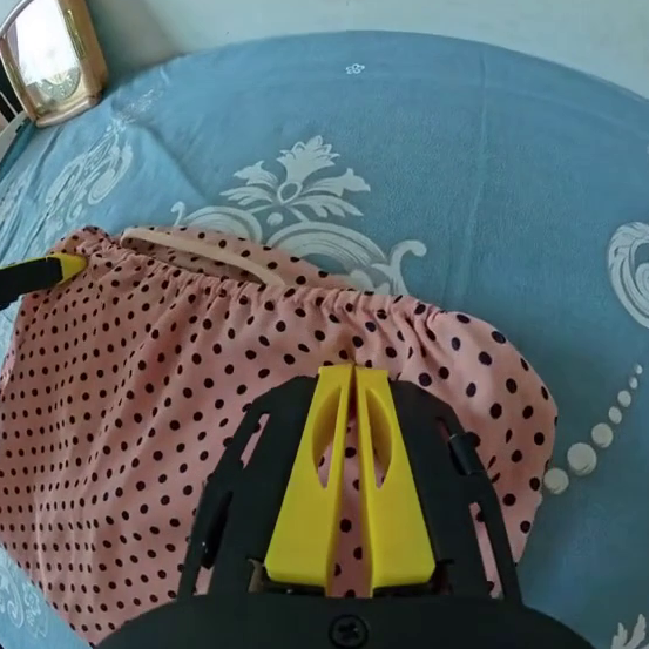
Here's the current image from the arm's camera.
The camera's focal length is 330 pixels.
please estimate depth for the surface at (376,107)
Report lengths in inches. Answer in a sentence.
=> From the lens, the surface at (376,107) is about 13.1 inches away.
Which sits further from the lens, the surface at (320,92) or the surface at (396,247)? Answer in a sentence.
=> Between the surface at (396,247) and the surface at (320,92), the one lying at greater depth is the surface at (320,92).
Distance from camera: which is greater, the surface at (447,189) or the surface at (198,642)? Answer in a sentence.
=> Of the surface at (447,189) and the surface at (198,642), the more remote from the camera is the surface at (447,189).
Work out which of the surface at (338,264) and the surface at (85,207) is closer to the camera. Answer in a sentence.
=> In this photo, of the surface at (338,264) and the surface at (85,207), the one closer to the camera is the surface at (338,264).
how far is it the surface at (338,264) to the surface at (396,247)
Report lengths in inches. Answer in a sentence.
=> Measured in 3D, the distance from the surface at (338,264) to the surface at (396,247) is 1.9 inches.
What distance separates the surface at (320,92) from the surface at (198,642) in inches? Answer in a sentence.
=> The surface at (320,92) and the surface at (198,642) are 18.9 inches apart.
